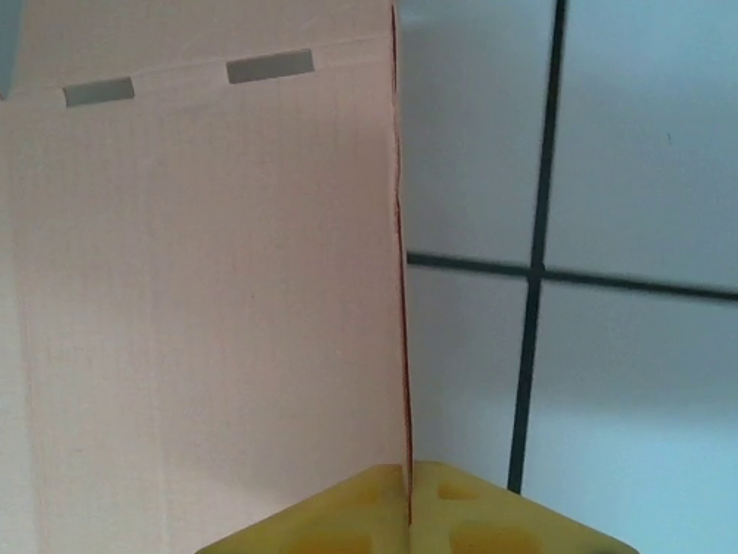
Operator: What is the distance between the camera and the point at 292,114? Measure in metres. Reply in plain English.
Robot: Roughly 0.121 m.
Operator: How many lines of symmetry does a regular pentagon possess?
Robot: Five lines
Operator: What's the distance from my viewpoint to the paper box at 205,292? Measure in metres. Reply in plain English.
Robot: That's 0.128 m.
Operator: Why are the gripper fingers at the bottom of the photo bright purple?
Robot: The gripper fingers are yellow, not purple.
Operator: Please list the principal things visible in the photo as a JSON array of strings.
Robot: ["pinkish cardboard", "pale tiled surface", "yellow gripper fingers"]
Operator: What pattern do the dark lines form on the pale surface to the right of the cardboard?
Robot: A grid of tiles
Operator: Tell me the distance from the viewpoint to the point at 424,279. Measure in metres. Reply in plain English.
Robot: 0.162 m.
